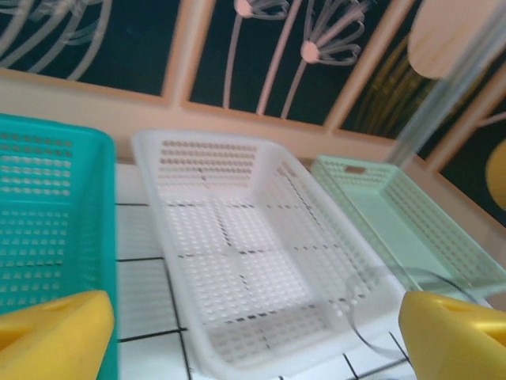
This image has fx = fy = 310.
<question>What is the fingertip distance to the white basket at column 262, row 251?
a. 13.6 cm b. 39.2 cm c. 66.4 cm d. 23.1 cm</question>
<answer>b</answer>
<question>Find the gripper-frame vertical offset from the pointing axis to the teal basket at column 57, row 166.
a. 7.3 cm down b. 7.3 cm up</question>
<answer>a</answer>
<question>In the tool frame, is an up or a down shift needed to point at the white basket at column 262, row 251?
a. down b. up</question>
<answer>a</answer>
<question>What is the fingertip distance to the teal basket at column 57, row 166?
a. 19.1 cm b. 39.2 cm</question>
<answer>b</answer>
